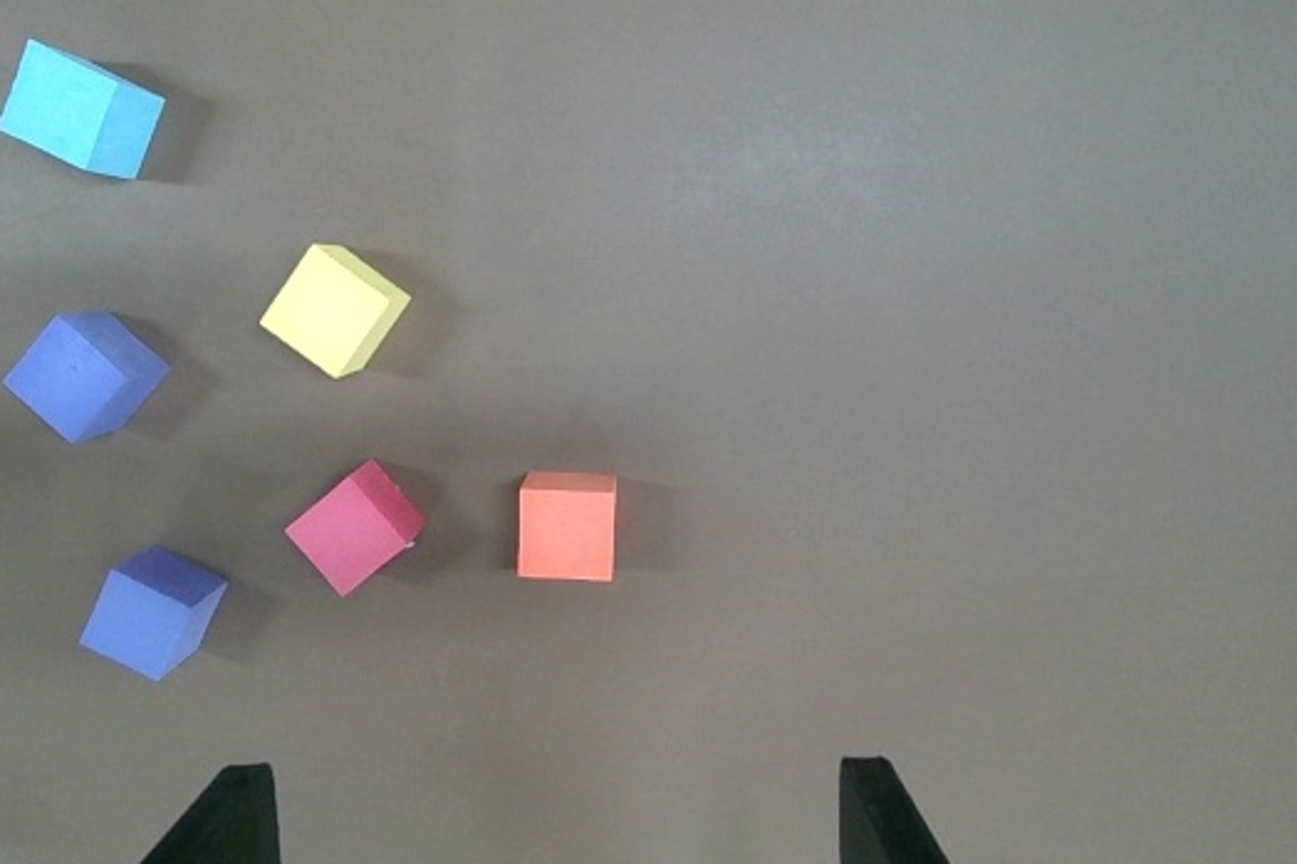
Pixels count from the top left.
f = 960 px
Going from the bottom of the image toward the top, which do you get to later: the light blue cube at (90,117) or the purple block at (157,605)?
the light blue cube

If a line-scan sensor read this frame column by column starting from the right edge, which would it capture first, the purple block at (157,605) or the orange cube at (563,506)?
the orange cube

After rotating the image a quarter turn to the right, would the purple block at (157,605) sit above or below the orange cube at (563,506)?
above

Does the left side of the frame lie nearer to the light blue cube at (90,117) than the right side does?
yes

